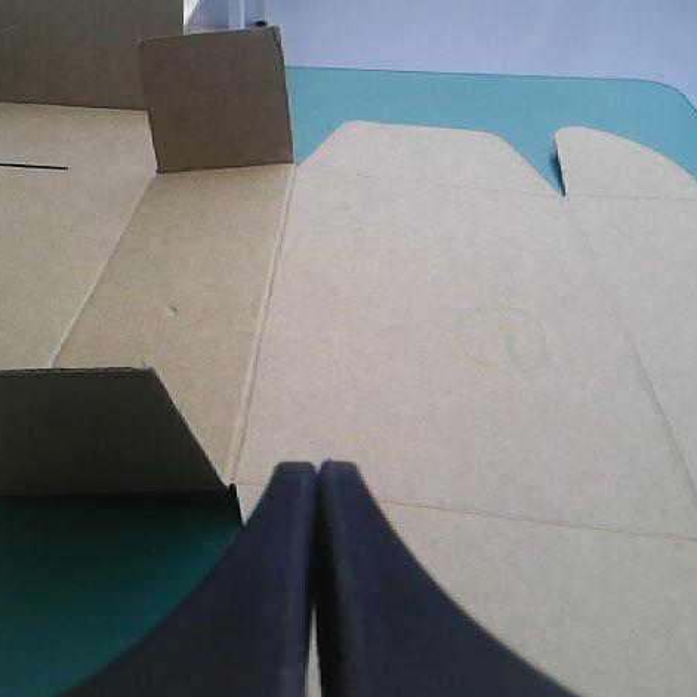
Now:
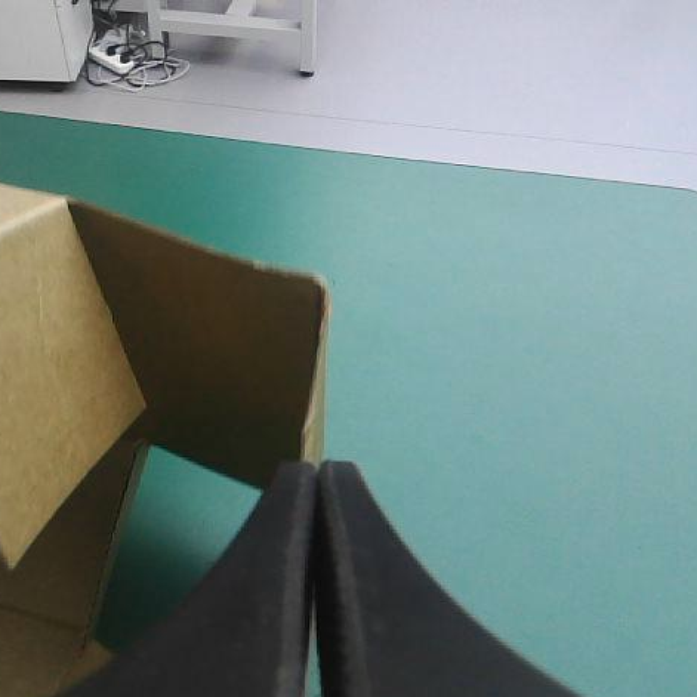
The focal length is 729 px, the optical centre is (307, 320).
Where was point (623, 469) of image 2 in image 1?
[614, 314]
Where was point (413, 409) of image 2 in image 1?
[356, 273]
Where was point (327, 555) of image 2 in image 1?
on the gripper
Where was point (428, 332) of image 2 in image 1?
[369, 205]
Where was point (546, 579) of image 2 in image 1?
[536, 426]
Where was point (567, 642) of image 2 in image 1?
[573, 491]
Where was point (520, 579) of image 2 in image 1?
[503, 428]
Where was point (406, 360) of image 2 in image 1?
[344, 230]
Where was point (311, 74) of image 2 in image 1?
hidden
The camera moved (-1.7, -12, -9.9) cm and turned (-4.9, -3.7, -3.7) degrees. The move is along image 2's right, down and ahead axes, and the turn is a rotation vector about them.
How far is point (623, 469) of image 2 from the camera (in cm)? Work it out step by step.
In image 1: (614, 314)
Lens distortion: small
Corrected for the turn = (614, 314) rotated by (4.9, 3.7, 3.7) degrees = (674, 272)
Shift in y = 272 - 469 = -197 px
Pixels from centre = 272 - 320 = -48 px
Depth = (focal length * move down - pixels from centre * move ahead) / shift = (729 * (-12) - (-48) * (-9.9)) / (-197) = (-8748 - 475.2) / (-197) = -9223.2 / (-197) = 46.8 cm
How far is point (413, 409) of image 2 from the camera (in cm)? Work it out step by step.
In image 1: (356, 273)
Lens distortion: small
Corrected for the turn = (356, 273) rotated by (4.9, 3.7, 3.7) degrees = (409, 214)
Shift in y = 214 - 409 = -195 px
Pixels from centre = 214 - 320 = -106 px
Depth = (focal length * move down - pixels from centre * move ahead) / shift = (729 * (-12) - (-106) * (-9.9)) / (-195) = (-8748 - 1049.4) / (-195) = -9797.4 / (-195) = 50.2 cm
